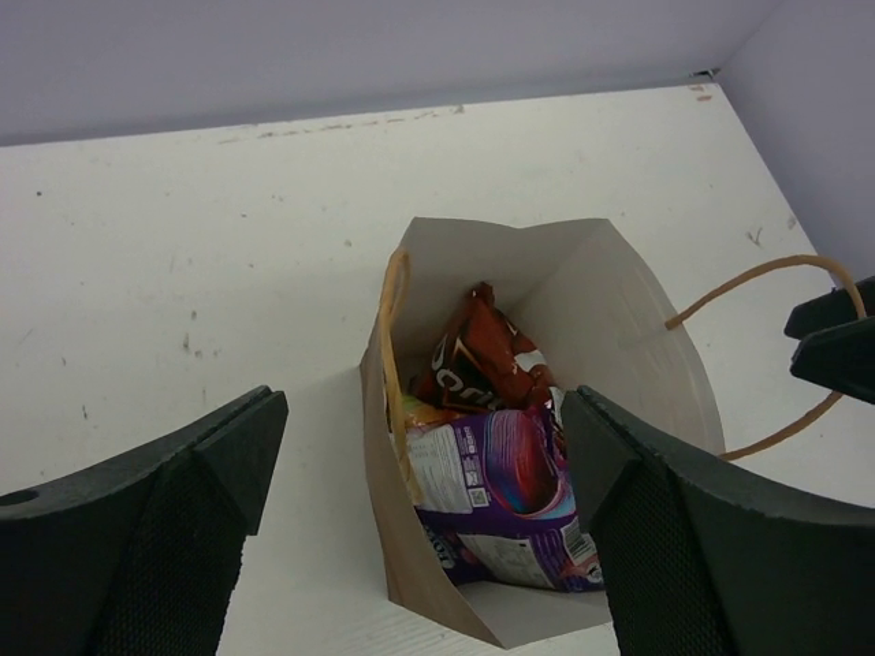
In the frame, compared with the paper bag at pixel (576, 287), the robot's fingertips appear lower.
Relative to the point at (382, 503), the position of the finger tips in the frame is higher.
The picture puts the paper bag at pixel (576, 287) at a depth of 34.3 centimetres.
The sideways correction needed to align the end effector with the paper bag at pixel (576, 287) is 9.3 centimetres to the right.
